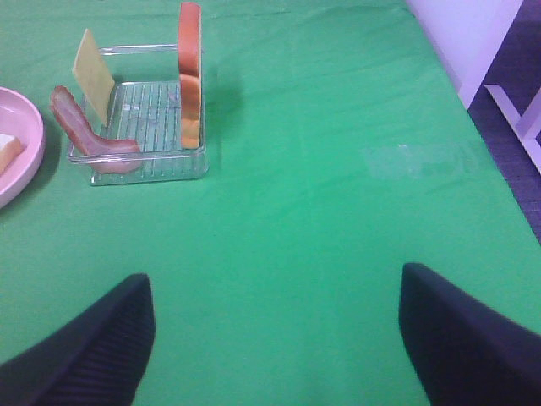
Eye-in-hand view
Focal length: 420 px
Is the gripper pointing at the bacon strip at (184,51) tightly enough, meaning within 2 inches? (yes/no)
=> No.
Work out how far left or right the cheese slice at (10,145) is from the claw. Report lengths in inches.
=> left: 10.6
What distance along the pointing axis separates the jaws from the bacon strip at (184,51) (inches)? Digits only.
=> 12.3
